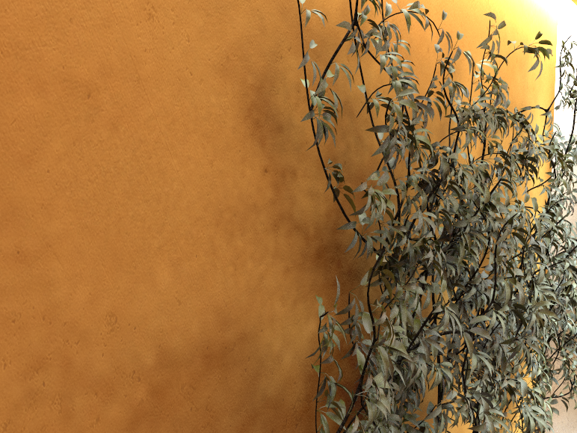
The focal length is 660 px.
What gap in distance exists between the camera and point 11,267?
54.3 inches

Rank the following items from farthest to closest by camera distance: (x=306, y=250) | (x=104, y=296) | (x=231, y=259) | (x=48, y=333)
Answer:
(x=306, y=250) > (x=231, y=259) > (x=104, y=296) > (x=48, y=333)

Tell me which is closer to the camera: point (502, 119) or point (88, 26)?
point (88, 26)

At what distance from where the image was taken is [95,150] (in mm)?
1528

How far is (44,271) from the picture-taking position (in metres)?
1.44

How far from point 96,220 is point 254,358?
686 millimetres

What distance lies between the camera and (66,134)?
1471 mm

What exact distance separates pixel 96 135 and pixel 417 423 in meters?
1.54

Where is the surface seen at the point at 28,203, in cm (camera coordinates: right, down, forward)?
(-55, -3, 141)

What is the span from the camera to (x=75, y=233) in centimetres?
149

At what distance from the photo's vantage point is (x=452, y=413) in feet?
9.04

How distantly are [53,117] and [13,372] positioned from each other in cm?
55

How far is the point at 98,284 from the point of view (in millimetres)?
1541

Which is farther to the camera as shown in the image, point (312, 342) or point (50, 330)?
point (312, 342)

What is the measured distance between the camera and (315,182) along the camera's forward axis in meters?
2.18

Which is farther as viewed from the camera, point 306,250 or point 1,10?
point 306,250

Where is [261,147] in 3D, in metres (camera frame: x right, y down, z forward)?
(-0.08, -0.20, 1.97)

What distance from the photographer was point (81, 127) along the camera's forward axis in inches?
59.0

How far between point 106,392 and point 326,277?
0.90m

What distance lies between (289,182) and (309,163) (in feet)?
0.38

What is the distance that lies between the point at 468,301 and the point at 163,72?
1449 millimetres

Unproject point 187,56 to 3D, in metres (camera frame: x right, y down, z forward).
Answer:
(-0.26, -0.42, 1.74)

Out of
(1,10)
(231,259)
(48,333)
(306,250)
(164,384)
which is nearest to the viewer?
(1,10)
